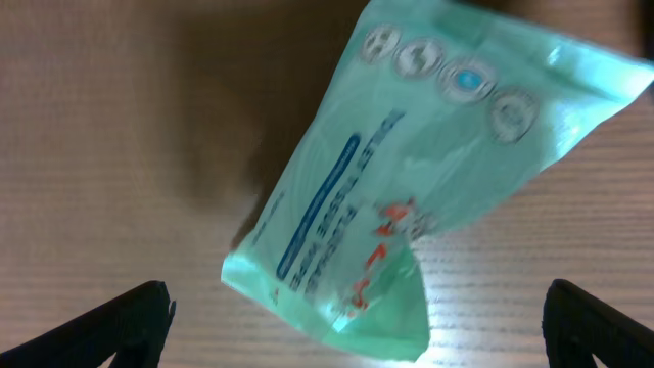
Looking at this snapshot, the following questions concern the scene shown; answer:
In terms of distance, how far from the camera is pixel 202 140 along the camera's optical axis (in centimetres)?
14.0

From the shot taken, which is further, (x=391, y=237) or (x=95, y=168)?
(x=95, y=168)

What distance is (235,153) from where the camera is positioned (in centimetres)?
14.0

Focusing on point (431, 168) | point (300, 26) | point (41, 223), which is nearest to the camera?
point (431, 168)

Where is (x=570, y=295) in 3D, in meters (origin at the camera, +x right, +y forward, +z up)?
(0.053, 0.073, -0.025)

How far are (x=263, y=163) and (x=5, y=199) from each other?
119 mm

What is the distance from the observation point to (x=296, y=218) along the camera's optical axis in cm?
10.5

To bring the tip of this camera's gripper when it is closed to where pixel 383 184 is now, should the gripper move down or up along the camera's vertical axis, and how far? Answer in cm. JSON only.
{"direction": "up", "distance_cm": 3.4}

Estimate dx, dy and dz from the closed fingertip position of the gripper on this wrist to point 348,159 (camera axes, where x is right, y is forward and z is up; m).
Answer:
(0.006, 0.000, 0.041)

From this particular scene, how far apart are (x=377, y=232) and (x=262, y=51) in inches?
3.47

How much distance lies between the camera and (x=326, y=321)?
0.322 feet

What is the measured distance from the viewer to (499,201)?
9.1cm

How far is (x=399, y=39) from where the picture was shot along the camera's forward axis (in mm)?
100

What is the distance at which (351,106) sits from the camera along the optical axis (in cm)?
10.1

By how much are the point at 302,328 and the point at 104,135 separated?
116mm

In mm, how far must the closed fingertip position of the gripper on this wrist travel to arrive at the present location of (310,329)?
15

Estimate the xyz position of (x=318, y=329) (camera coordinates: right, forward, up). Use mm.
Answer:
(-4, 101, -44)

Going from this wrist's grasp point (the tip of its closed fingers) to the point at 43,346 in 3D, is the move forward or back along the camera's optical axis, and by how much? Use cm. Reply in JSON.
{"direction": "back", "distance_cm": 3.7}

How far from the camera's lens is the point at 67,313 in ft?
0.527

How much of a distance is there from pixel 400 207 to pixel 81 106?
13.9 cm

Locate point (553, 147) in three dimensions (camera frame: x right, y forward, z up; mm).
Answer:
(59, 87, 10)

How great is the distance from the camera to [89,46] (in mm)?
133

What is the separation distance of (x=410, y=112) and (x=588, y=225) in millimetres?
111

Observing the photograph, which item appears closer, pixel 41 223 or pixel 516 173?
pixel 516 173

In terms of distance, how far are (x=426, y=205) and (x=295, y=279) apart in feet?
0.147

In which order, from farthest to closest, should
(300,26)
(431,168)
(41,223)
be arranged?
1. (41,223)
2. (300,26)
3. (431,168)

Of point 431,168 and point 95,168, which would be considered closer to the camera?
point 431,168
